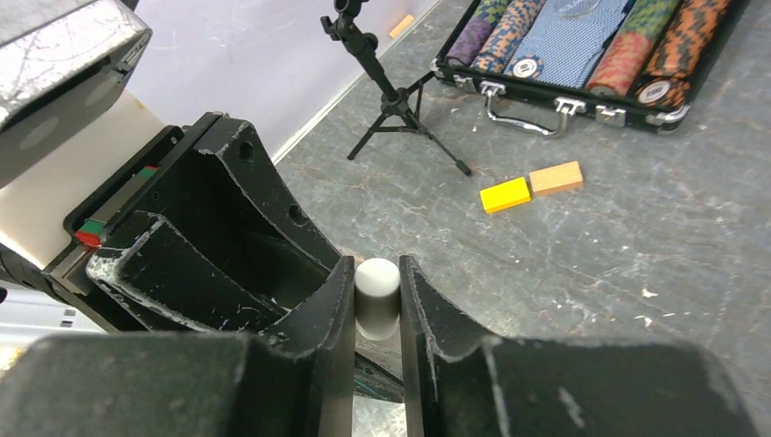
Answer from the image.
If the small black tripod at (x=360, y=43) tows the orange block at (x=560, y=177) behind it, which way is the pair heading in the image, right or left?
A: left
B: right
A

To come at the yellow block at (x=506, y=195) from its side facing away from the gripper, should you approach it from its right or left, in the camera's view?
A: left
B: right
B

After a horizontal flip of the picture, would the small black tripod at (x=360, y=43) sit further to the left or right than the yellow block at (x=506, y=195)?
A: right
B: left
A

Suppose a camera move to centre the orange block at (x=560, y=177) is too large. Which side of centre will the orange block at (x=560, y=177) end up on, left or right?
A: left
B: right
A

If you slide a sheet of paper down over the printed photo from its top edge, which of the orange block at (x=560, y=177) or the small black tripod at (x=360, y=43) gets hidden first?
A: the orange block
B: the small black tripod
B

